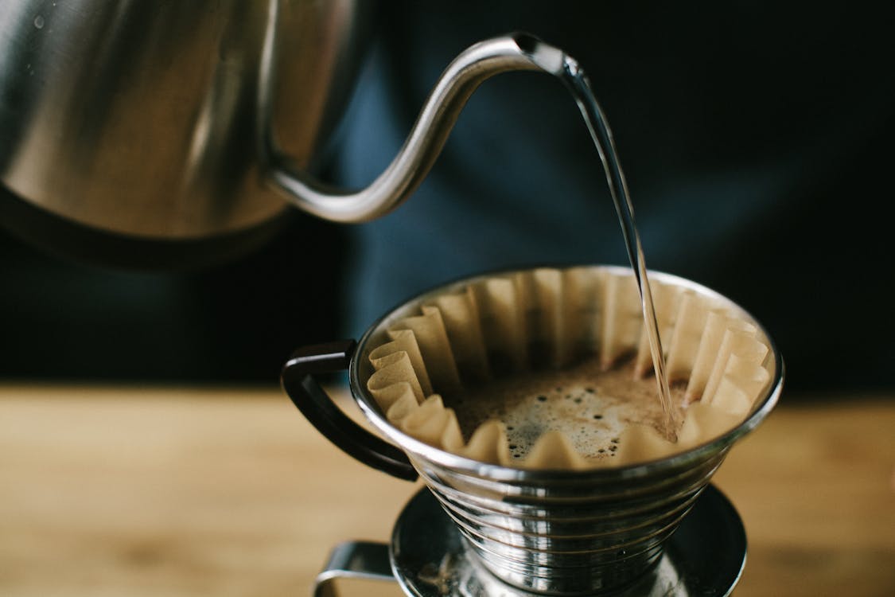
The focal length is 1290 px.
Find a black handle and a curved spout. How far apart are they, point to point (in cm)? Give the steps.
Black handle: pixel (332, 414), depth ≈ 35.2 cm
Curved spout: pixel (421, 132), depth ≈ 34.8 cm
Offset across the image ≈ 8.0 cm
Depth offset = 35.2 − 34.8 = 0.4 cm
Total distance = √(offset across the image² + depth offset²) = √(8.0² + 0.4²) = 8.0 cm
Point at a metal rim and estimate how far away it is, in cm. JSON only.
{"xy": [557, 475], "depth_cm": 29.2}
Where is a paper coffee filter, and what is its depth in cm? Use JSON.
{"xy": [558, 342], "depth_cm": 39.8}
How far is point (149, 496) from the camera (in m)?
0.47
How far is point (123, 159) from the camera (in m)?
0.39
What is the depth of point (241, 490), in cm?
47.4
